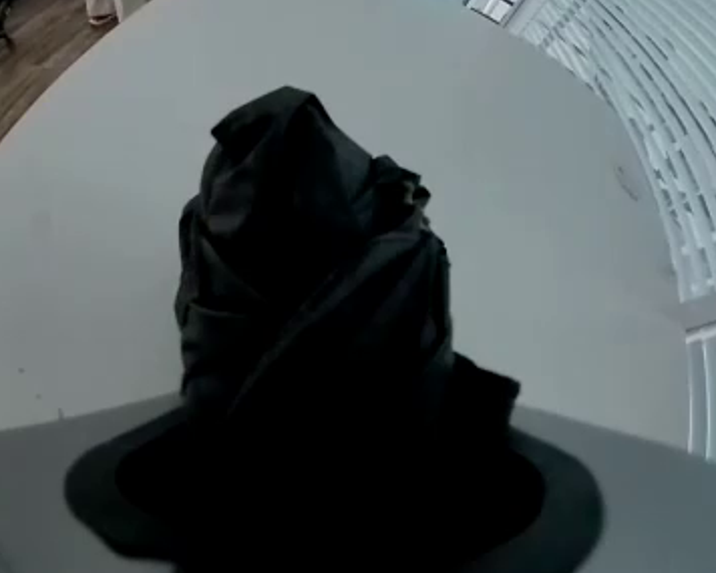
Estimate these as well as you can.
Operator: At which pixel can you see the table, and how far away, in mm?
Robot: (87, 155), 105 millimetres
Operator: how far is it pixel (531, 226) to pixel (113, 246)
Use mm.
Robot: 227
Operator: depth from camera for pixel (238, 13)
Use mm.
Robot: 162
